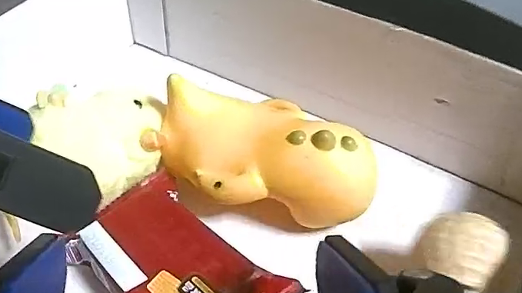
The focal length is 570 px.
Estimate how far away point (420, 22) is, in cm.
26.6
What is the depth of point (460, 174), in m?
0.25
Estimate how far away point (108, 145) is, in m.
0.23
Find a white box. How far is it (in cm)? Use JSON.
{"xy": [465, 131], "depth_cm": 23.3}
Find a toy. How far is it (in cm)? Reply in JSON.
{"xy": [238, 151], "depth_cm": 22.4}
